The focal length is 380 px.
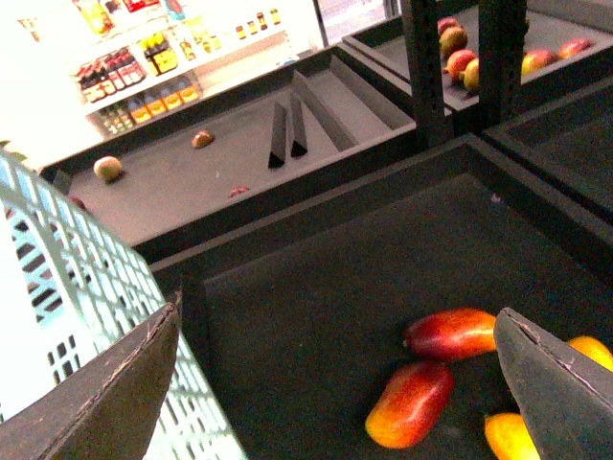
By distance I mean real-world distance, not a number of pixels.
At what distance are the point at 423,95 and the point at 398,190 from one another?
0.180 metres

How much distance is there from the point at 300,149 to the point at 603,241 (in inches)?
27.45

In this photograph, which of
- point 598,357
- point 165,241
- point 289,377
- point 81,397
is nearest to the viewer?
point 81,397

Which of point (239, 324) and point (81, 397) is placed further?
point (239, 324)

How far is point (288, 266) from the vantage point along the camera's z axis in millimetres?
728

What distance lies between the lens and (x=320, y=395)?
0.516 m

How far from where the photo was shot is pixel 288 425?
1.642 feet

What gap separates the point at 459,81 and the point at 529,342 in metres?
1.039

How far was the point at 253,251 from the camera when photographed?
761 millimetres

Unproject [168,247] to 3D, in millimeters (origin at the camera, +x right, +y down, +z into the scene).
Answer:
(-301, 28, 826)

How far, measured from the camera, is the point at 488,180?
702mm

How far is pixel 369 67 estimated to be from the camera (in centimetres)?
107.0

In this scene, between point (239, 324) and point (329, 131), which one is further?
point (329, 131)

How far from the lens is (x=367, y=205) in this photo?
0.757 meters

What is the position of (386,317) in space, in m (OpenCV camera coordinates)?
(0.120, 0.124, 0.571)

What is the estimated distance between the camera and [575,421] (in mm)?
74

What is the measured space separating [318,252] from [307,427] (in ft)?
1.064

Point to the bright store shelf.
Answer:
(206,59)

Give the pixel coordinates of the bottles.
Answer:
(135, 72)
